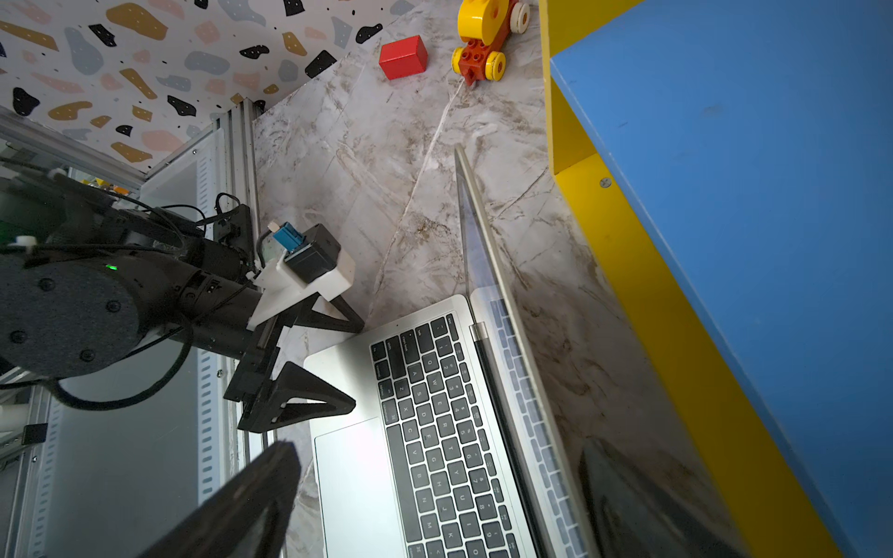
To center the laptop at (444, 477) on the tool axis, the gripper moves 0.2 centimetres right and 19.7 centimetres down.
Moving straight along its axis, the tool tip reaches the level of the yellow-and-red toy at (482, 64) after 36.5 centimetres.
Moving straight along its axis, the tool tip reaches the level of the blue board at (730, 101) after 11.1 centimetres.
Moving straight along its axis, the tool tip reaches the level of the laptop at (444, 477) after 11.9 centimetres.
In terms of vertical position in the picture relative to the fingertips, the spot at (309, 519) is further down.
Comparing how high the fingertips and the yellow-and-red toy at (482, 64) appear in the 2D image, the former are lower.
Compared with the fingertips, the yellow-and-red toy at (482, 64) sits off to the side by 4.4 centimetres right.
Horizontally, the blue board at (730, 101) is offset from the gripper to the right.
